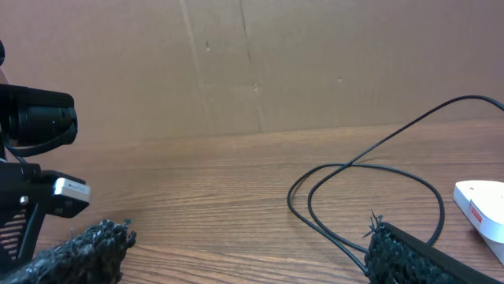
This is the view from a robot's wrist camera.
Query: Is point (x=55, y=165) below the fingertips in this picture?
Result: No
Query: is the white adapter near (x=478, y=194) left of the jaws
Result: No
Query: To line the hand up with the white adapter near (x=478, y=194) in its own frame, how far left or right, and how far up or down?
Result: Right 10.4in, down 4.2in
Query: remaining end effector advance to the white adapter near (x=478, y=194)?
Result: Approximately 6.8in
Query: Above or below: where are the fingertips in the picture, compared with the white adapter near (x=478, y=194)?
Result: Below
